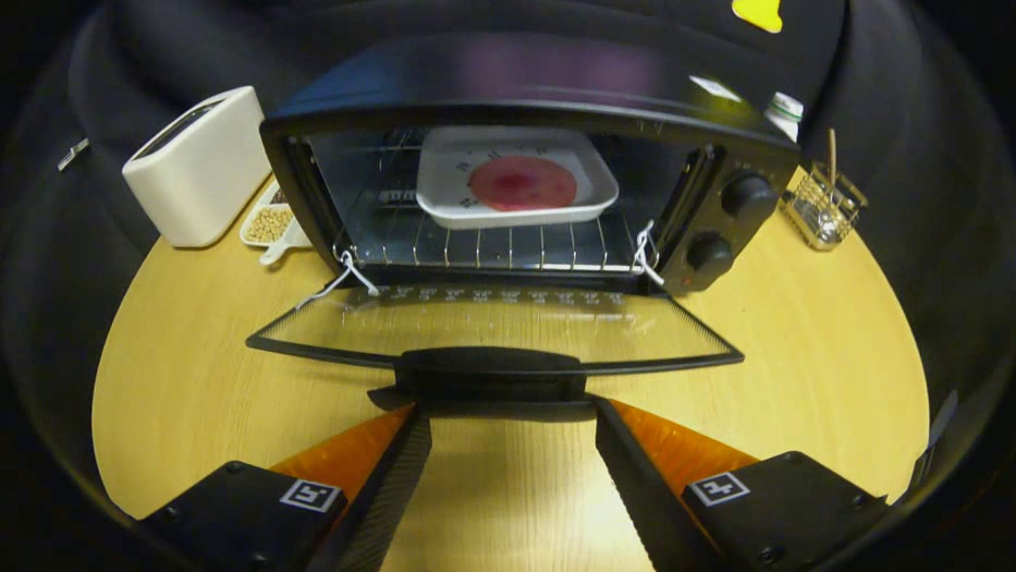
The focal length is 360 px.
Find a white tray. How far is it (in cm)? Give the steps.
Position in the image: (462, 186)
Opposite edges: (417, 178), (614, 178)
Size in the image = 614 - 417 = 197 px
True size: about 16.3 cm
Distance from the camera = focal length * true size / size in the image = 360 * 16.3 / 197 = 29.8 cm
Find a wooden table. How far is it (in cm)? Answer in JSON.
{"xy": [790, 350], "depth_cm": 26.0}
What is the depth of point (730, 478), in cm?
6.5
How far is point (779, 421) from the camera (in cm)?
21.7
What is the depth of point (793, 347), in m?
0.262
